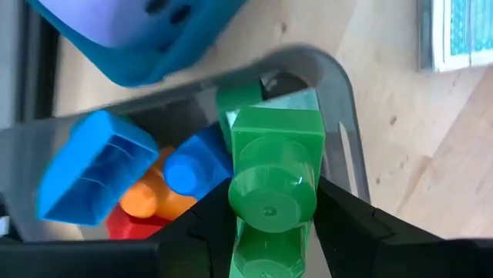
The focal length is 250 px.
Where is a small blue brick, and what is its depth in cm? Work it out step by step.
Pixel: (108, 154)
Edge pixels: (49, 219), (131, 124)
Span in the image = sqrt((131 - 49)^2 + (219 - 124)^2) = 125 px
True span ≈ 7.0 cm
Depth = focal length * true span / span in the image = 250 * 7.0 / 125 = 14.0 cm
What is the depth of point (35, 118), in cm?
20.4
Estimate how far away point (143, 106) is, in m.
0.20
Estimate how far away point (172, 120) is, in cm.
20.5
